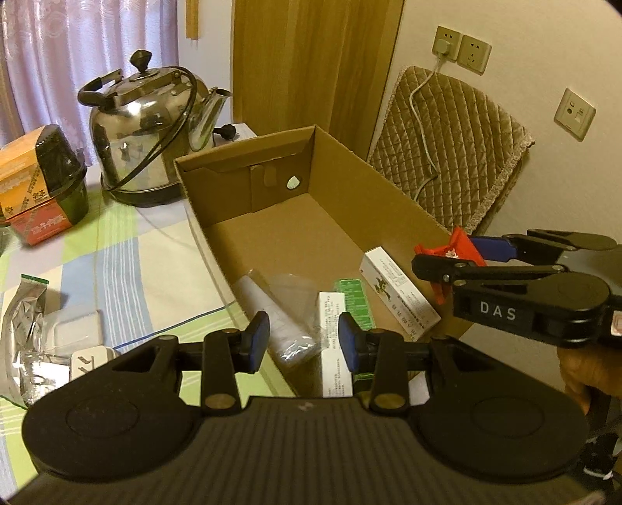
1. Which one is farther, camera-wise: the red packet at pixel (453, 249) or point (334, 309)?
Point (334, 309)
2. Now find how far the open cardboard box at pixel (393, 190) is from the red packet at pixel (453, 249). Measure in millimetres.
Approximately 132 millimetres
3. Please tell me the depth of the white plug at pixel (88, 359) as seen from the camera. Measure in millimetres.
Approximately 237 millimetres
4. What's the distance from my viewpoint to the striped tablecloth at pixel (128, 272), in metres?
Approximately 0.356 metres
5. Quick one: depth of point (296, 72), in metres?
Approximately 0.636 metres
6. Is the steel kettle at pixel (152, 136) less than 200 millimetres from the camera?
Nope
